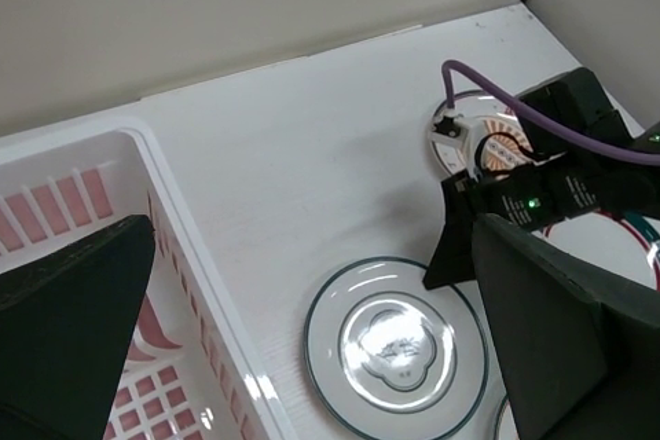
**Question:** In an upside-down mirrored copy of this picture, flipped only top to bottom, which half holds the part of the dish rack at 198,421: right or left?
**Answer:** Left.

**Question:** If the gripper is at the image centre, which way, left or right, must it move in the image to reach the dish rack at 198,421?
**Answer:** Left.

